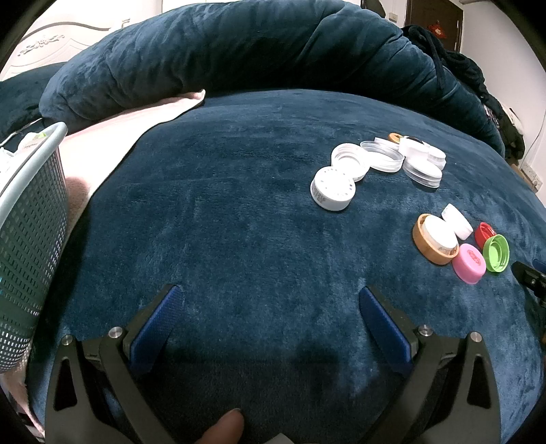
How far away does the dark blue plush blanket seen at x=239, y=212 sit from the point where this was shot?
It's 0.116 metres away.
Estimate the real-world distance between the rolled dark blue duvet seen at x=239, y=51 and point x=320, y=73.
Estimated: 0.195 metres.
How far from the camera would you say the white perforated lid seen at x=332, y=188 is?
Estimated at 0.112 metres.
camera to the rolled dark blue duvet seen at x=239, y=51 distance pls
About 0.313 metres.
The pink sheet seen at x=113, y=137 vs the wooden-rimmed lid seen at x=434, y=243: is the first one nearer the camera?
No
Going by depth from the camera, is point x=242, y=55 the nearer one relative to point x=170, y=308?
No
